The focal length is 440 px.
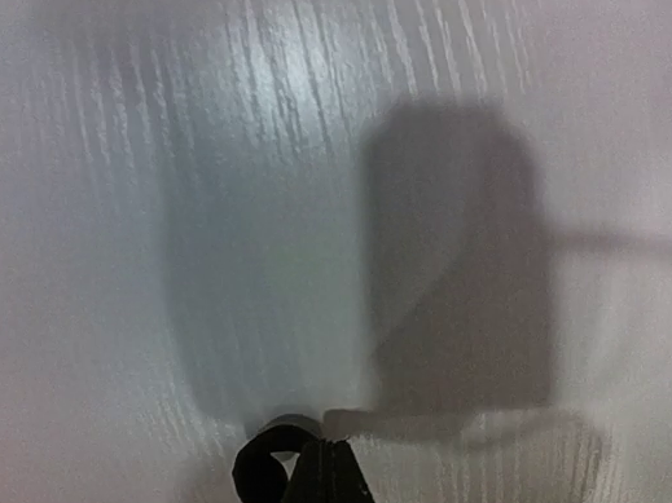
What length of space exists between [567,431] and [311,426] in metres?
0.07

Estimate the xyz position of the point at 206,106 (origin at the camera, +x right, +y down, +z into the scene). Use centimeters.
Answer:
(-2.8, -3.1, 9.0)

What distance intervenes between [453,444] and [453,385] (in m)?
0.02

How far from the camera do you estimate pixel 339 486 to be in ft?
0.24

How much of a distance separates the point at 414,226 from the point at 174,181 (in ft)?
0.18

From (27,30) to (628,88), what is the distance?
5.97 inches

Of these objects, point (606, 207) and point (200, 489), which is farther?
point (200, 489)

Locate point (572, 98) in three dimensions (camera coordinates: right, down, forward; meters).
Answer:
(0.053, -0.033, 0.085)

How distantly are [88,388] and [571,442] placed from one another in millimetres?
140

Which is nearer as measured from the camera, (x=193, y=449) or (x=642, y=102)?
(x=642, y=102)

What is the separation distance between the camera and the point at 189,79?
8.9 centimetres

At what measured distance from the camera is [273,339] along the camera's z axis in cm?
10.2

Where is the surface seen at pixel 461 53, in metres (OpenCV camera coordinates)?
(0.027, -0.041, 0.084)

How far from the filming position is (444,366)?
0.334 feet

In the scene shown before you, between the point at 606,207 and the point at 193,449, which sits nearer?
the point at 606,207

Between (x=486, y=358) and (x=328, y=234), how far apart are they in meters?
0.05

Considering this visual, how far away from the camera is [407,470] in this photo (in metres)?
0.11

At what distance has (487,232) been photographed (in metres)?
0.09

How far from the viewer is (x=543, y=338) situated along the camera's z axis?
0.10 m

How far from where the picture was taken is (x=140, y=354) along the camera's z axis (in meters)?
0.11

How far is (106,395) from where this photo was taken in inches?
4.35
